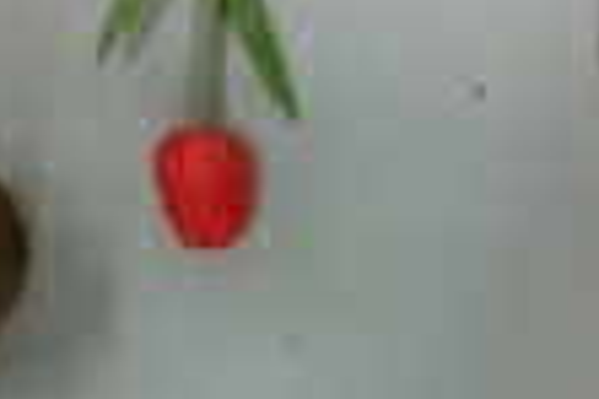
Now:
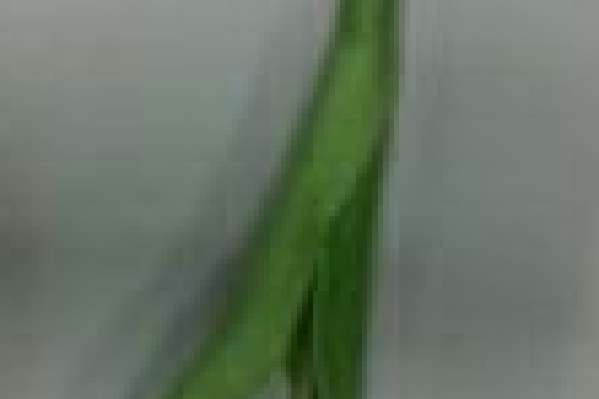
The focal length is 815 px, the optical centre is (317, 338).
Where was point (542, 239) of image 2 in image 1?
out of view
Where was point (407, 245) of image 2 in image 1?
out of view
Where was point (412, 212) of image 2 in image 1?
out of view
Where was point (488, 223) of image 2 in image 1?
out of view
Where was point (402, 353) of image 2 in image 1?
out of view
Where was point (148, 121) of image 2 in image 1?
out of view
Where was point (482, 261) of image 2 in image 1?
out of view
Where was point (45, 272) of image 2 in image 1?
out of view
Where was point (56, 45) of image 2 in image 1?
out of view
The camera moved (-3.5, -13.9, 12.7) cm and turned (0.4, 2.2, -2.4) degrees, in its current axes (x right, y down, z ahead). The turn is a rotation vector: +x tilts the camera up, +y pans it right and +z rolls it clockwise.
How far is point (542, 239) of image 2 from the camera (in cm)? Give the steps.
Same point in image 1: out of view, so can't triangulate
Estimated depth ≈ 14.7 cm
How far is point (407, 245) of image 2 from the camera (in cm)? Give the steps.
Same point in image 1: out of view, so can't triangulate
Estimated depth ≈ 14.7 cm
